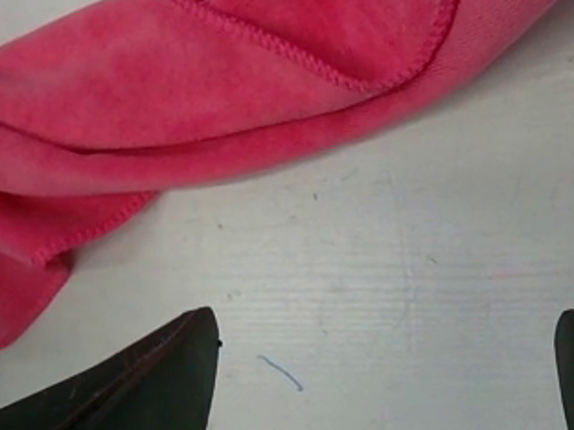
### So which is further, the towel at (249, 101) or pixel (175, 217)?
Pixel (175, 217)

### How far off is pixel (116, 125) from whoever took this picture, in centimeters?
About 29.9 cm

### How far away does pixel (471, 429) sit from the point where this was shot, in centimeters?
About 27.7 cm

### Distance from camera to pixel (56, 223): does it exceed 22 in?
Nope

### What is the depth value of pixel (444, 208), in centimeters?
About 26.7 cm

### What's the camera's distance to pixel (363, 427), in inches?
About 11.7 in

